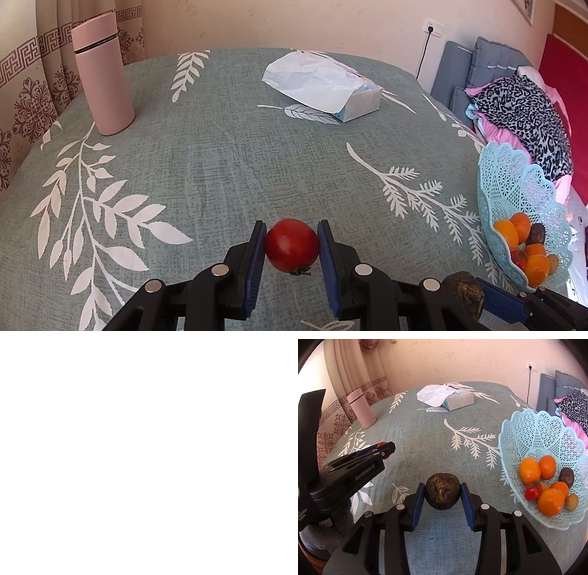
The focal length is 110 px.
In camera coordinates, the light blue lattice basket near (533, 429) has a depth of 0.163 meters.
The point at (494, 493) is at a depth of 0.142 meters.
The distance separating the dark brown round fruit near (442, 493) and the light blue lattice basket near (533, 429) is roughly 0.216 meters.
